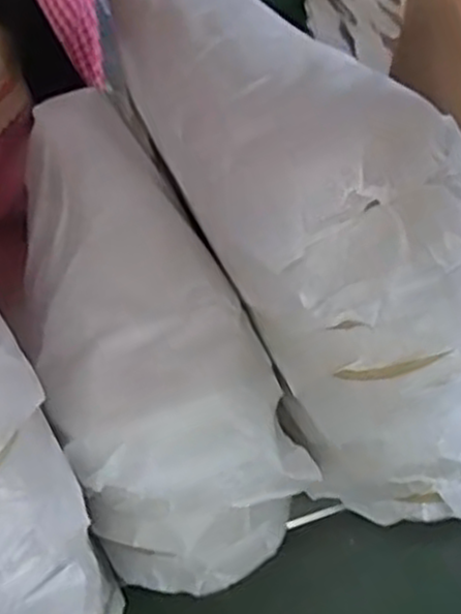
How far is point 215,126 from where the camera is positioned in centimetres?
30.8

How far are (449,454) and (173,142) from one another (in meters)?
0.173

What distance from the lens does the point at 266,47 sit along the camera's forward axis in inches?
13.03

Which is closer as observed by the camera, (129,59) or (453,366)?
(453,366)

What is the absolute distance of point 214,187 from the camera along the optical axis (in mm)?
317

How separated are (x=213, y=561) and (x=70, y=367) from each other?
10.4 cm

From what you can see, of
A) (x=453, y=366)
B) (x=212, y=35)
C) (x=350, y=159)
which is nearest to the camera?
(x=350, y=159)

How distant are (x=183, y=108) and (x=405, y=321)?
0.126m

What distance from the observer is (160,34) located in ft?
1.150

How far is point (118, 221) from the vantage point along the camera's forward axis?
36.5 centimetres

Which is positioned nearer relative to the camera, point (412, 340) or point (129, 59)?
point (412, 340)

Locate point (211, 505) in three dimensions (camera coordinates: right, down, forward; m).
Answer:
(-0.008, 0.081, 0.313)

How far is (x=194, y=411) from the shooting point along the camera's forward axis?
306 mm

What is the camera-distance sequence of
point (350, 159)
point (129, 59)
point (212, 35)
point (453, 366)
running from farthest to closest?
point (129, 59), point (212, 35), point (453, 366), point (350, 159)

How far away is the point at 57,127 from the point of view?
0.399 meters

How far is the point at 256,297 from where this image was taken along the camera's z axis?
33.0 cm

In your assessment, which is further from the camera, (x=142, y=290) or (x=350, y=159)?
(x=142, y=290)

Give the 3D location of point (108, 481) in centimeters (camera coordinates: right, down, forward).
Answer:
(-4.9, 6.9, 31.1)

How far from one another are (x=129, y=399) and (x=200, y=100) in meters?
0.120

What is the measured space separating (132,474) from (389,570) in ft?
0.717

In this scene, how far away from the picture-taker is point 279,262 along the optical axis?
287 mm

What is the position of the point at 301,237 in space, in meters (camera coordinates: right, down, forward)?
(0.025, -0.024, 0.275)

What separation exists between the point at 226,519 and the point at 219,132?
154 mm
